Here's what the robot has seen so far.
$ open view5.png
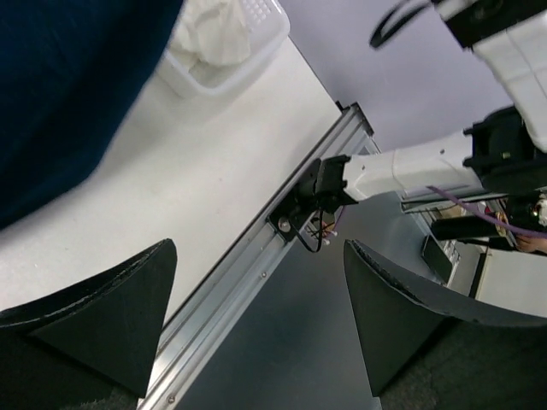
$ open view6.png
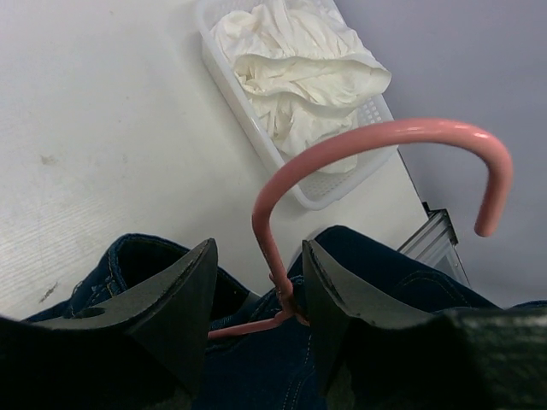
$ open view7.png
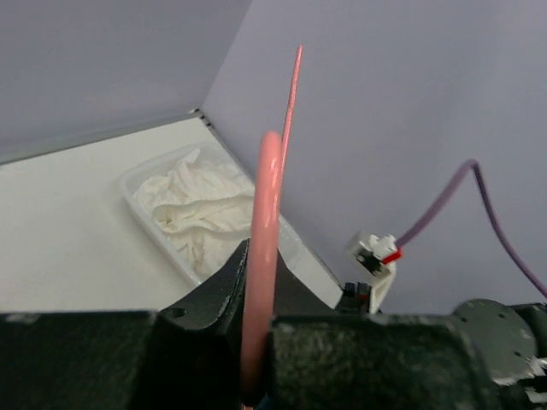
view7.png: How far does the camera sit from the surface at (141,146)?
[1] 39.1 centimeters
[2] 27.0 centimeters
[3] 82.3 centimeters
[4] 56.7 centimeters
3
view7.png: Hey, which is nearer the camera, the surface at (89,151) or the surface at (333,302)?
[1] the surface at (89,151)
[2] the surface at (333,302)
1
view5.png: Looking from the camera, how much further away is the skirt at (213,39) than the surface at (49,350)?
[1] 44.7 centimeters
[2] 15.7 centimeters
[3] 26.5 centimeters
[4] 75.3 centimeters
1
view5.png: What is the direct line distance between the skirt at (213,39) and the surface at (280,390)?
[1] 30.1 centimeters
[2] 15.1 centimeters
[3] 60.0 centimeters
3
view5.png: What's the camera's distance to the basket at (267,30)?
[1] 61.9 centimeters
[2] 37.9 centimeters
1
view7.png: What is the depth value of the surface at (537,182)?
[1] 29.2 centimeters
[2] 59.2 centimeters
2
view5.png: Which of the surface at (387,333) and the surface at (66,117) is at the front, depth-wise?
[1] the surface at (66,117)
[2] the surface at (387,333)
2
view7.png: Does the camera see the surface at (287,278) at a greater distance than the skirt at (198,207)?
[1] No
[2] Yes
1
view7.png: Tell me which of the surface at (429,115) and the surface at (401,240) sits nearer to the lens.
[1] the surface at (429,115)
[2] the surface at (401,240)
1
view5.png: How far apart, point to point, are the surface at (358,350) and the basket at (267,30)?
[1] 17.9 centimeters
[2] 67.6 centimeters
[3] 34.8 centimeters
2
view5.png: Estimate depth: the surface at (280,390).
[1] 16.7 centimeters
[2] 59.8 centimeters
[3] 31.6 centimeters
2
